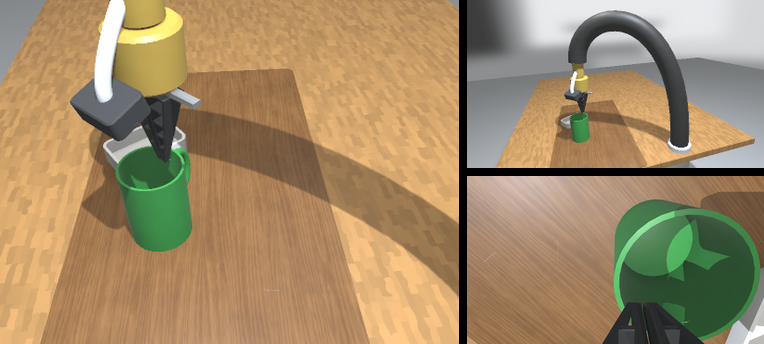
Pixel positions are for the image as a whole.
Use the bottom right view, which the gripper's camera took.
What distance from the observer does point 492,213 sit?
0.723ft

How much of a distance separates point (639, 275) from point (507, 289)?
0.14 metres

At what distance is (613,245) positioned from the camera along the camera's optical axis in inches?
9.05

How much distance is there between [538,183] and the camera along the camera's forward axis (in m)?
0.21

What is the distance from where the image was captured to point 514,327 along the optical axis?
0.847ft

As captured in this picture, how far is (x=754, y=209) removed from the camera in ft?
0.72

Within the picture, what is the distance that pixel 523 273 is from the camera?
23.9 centimetres

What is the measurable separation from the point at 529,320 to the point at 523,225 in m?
0.11

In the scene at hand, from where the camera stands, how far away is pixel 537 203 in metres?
0.22

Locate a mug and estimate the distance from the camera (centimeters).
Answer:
(686, 264), 22.2 centimeters

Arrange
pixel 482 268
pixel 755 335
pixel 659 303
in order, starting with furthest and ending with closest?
pixel 755 335 → pixel 482 268 → pixel 659 303

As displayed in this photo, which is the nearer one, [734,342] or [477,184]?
[477,184]

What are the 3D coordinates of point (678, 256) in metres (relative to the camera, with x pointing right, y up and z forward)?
(0.064, 0.004, 0.229)

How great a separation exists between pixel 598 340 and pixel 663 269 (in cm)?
11.3

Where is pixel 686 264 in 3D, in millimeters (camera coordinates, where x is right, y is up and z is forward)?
(69, -5, 220)

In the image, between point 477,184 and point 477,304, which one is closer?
point 477,184

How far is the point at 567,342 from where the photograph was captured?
10.41 inches

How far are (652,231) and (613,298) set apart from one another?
83 mm
